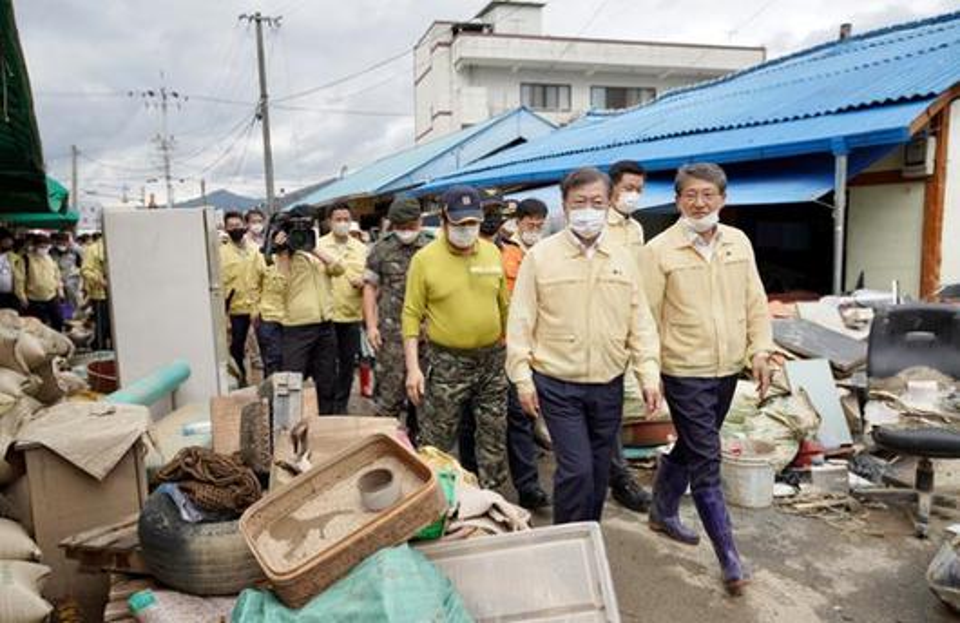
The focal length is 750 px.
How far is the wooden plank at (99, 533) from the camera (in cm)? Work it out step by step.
Opposite edges: (59, 545), (139, 516)
Real span ≈ 33.2 cm
Apparent span = √((139 − 59)² + (545 − 516)²) = 85 px
Distance = focal length × real span ÷ apparent span = 750 × 33.2 ÷ 85 = 292.9 cm
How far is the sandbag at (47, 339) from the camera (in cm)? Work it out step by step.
Opposite edges: (20, 319), (74, 349)
Real span ≈ 36.8 cm
Apparent span = √((74 − 20)² + (349 − 319)²) = 62 px
Distance = focal length × real span ÷ apparent span = 750 × 36.8 ÷ 62 = 445.2 cm
